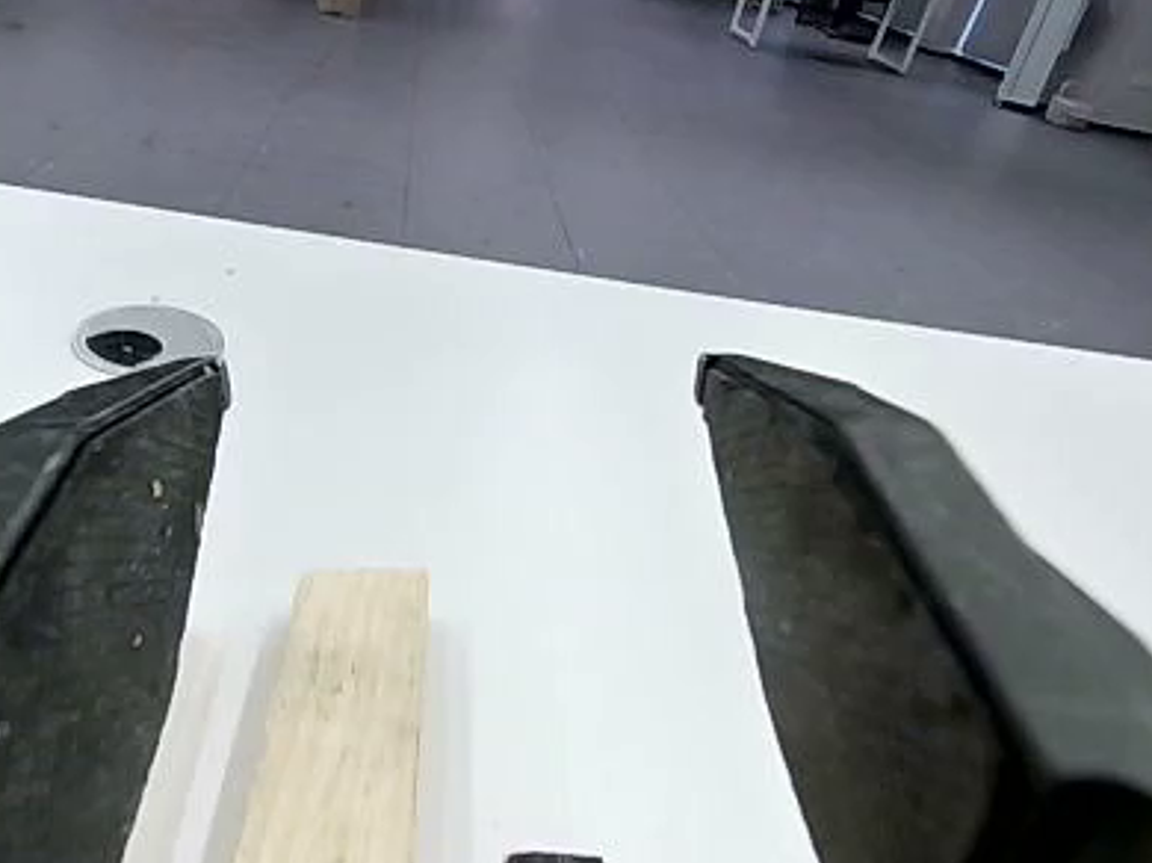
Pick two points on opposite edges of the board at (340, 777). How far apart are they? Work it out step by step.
True size ≈ 3.4 cm
Edge pixels: (258, 772), (414, 782)
Size in pixels = √((414 − 258)² + (782 − 772)²) = 156 px
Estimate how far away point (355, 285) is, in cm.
44.1
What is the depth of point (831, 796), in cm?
7.0
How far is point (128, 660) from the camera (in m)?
0.077
